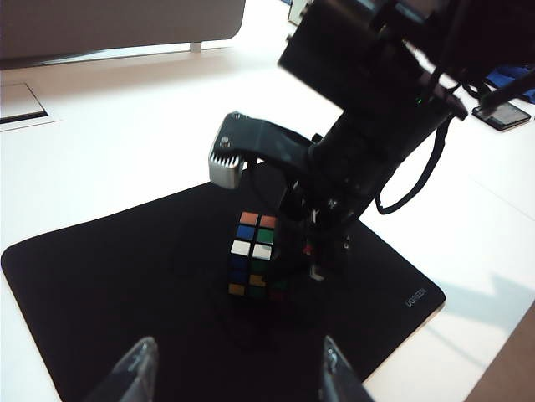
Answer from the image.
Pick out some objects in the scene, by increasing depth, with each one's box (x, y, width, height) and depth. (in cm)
black desk mat: [1, 173, 444, 229]; 34.1 cm
gray panel: [0, 0, 245, 60]; 54.3 cm
black smartphone: [472, 102, 59, 29]; 85.2 cm

